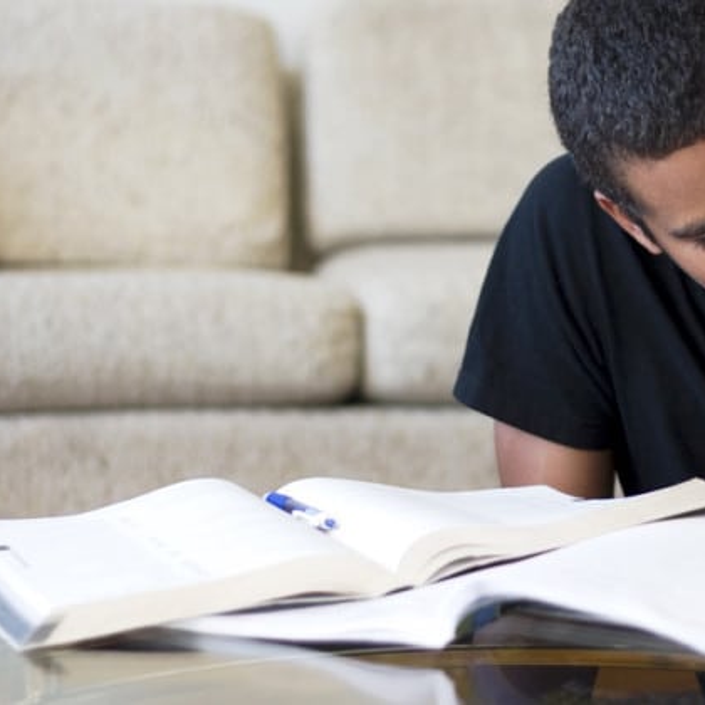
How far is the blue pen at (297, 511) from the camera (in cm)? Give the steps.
Edge pixels: (267, 493), (336, 527)
True span across the view ≈ 4.3 cm
Span in the image = √((336 − 267)² + (527 − 493)²) = 77 px
Focal length ≈ 1700 px
Depth = focal length × true span / span in the image = 1700 × 4.3 / 77 = 94.9 cm
